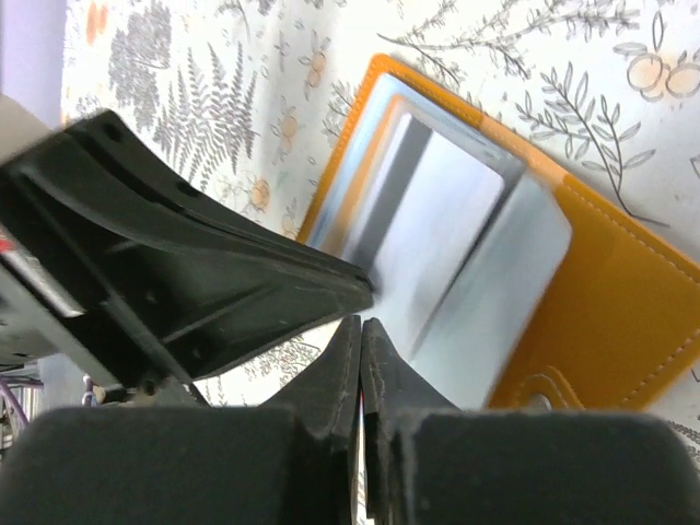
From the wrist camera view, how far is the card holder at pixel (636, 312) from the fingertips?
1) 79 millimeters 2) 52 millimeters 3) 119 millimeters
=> 1
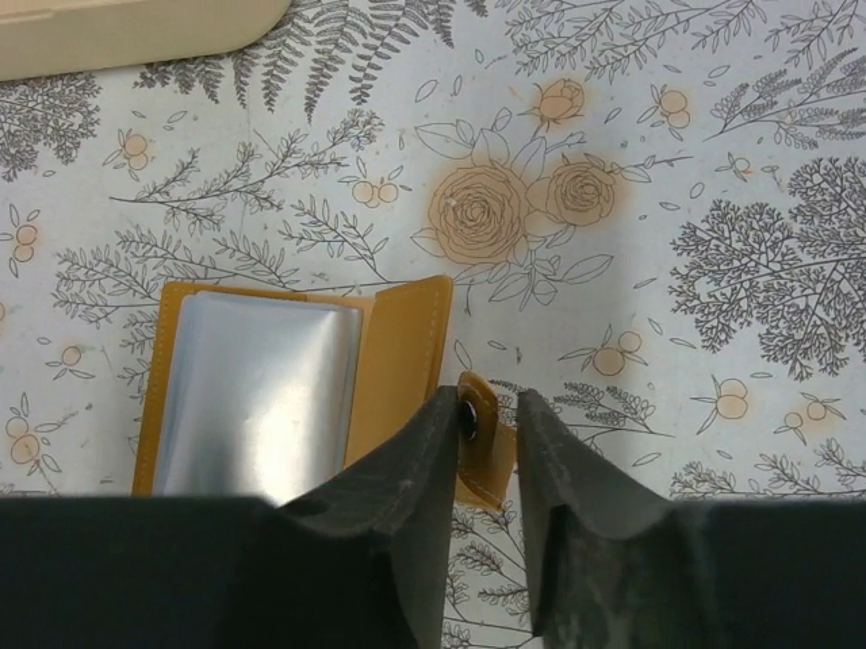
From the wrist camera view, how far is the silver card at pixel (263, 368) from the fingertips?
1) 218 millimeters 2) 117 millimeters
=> 2
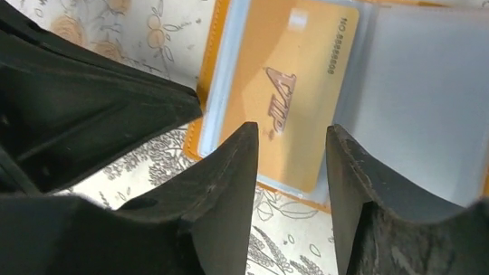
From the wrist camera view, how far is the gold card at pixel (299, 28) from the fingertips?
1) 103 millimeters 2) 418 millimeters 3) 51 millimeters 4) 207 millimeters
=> 3
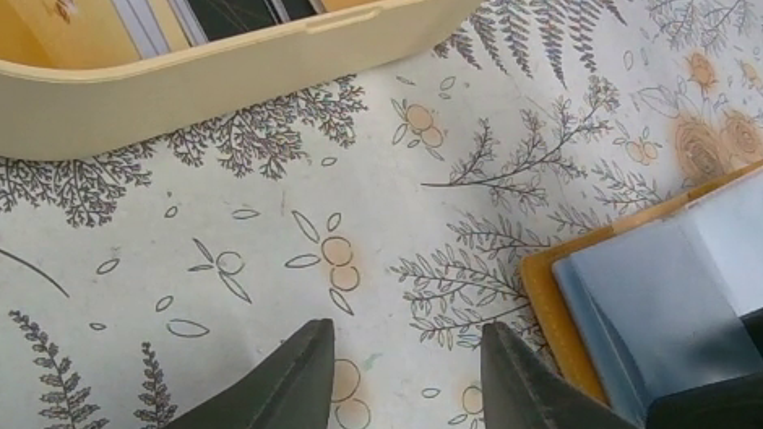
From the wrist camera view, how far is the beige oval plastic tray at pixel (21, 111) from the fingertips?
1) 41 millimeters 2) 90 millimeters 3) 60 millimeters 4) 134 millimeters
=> 2
